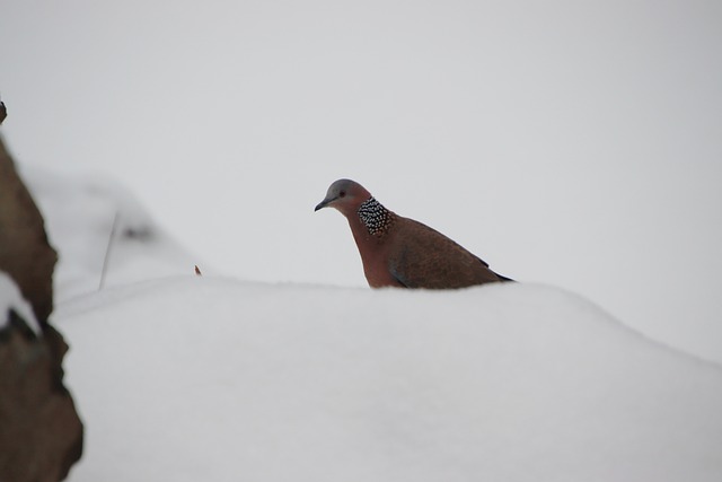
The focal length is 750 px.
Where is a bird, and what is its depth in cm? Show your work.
Position in the image: (403, 245)
Edges: (324, 200), (504, 281)
Size in pixels = √((504 - 324)² + (281 - 200)²) = 197 px
Physical size ≈ 25.1 cm
Distance = focal length · physical size / size in pixels = 750 · 25.1 / 197 = 95.6 cm
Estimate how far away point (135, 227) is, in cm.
115.6
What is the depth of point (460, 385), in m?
0.522
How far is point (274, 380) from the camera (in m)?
0.512
